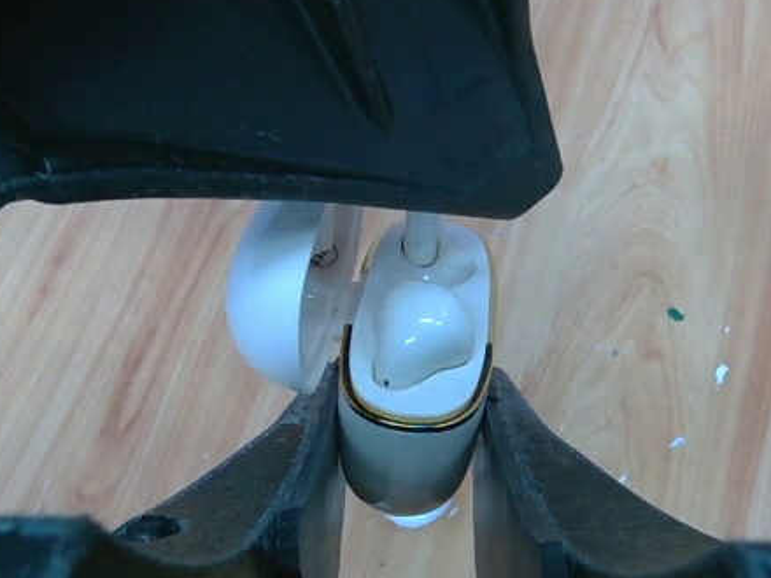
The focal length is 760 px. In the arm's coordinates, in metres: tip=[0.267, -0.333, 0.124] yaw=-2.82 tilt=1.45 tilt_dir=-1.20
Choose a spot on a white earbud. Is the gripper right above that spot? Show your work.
White earbud: pixel (421, 317)
Going straight down, the gripper lands at: (414, 379)
Gap right in the image ≈ 0.016 m
Gap up in the image ≈ -0.012 m (as if seen from straight overhead; perspective puts the point's pixel above the landing spot)
Image right, in the arm's axes = (cos(yaw), sin(yaw)) = (cos(-2.82), sin(-2.82)) = (-0.949, -0.316)
Image up, in the arm's axes = (-sin(yaw), cos(yaw)) = (0.316, -0.949)
Move = gap right × image right + gap up × image up = 0.016 × (-0.949, -0.316) + (-0.012) × (0.316, -0.949) = (-0.019, 0.006) m
Goal = tip + move = (0.267, -0.333) + (-0.019, 0.006) = (0.248, -0.327) m
Length of the move = √((-0.019)² + 0.006²) = 0.01992 m
Lined up (within 0.02 m)? 0.01992 < 0.02, so yes
